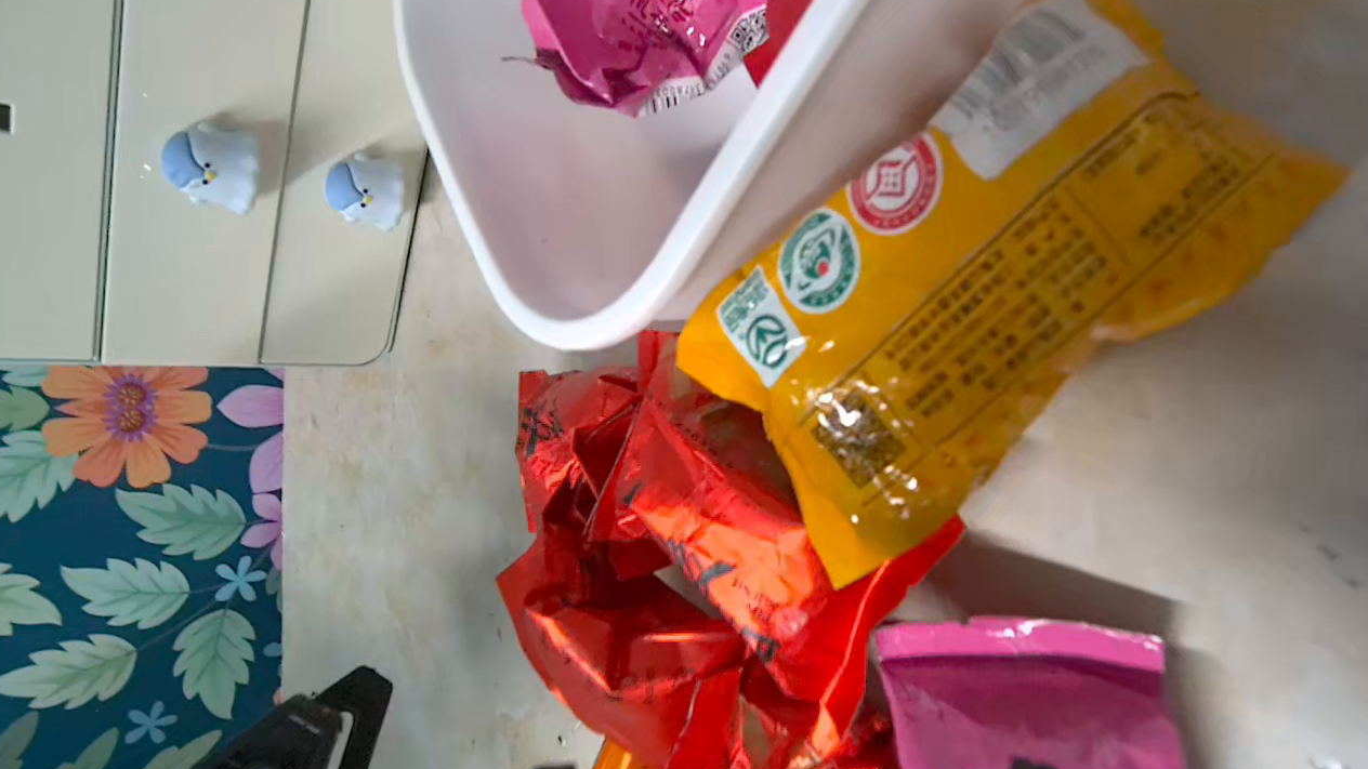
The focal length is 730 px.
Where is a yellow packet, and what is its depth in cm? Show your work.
Pixel: (1086, 203)
Edge pixels: (888, 154), (1080, 365)
Span in pixels = sqrt((1080 - 888)^2 + (365 - 154)^2) = 285 px
Real span: about 4.0 cm
Distance = focal length * real span / span in pixels = 730 * 4.0 / 285 = 10.2 cm
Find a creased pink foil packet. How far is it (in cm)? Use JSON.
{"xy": [1007, 690], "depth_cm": 13.6}
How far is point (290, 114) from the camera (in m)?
0.295
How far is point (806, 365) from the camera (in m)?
0.116
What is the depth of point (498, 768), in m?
0.292
